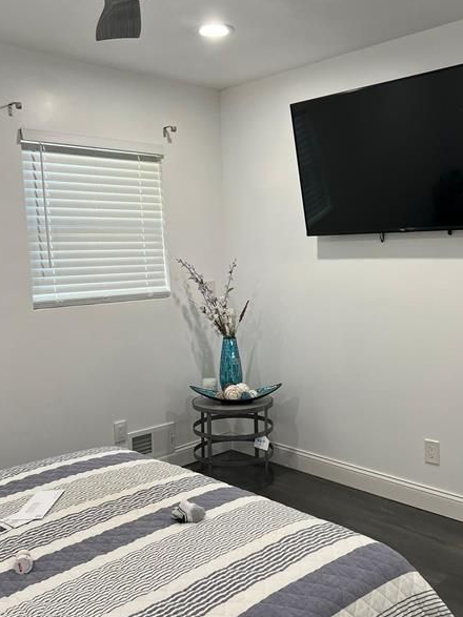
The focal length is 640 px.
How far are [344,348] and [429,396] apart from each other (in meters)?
0.60

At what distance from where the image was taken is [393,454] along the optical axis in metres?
3.53

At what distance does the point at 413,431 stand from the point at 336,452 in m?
0.58

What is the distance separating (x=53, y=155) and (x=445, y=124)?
2038mm

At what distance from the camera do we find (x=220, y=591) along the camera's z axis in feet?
5.05

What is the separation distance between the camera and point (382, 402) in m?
3.56

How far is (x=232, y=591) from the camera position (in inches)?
60.6

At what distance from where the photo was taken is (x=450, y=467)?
3266 mm

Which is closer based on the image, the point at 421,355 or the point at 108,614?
the point at 108,614

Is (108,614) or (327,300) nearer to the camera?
(108,614)

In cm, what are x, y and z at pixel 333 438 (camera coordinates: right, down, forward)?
(62, 80, 385)

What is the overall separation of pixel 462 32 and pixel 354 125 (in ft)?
2.15

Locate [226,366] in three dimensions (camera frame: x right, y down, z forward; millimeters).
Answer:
(-28, 358, 3917)

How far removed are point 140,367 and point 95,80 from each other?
5.50ft

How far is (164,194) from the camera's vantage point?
402cm

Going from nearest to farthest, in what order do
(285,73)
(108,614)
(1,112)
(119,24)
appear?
(108,614)
(119,24)
(1,112)
(285,73)

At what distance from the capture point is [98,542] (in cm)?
185

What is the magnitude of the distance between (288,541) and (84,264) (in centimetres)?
231

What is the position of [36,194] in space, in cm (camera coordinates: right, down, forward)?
(-103, -60, 344)

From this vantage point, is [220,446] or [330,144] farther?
[220,446]

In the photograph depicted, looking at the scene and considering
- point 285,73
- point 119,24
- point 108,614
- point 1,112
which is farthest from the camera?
point 285,73

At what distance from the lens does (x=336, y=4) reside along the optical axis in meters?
2.79

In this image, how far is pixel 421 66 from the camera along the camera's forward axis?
322 cm
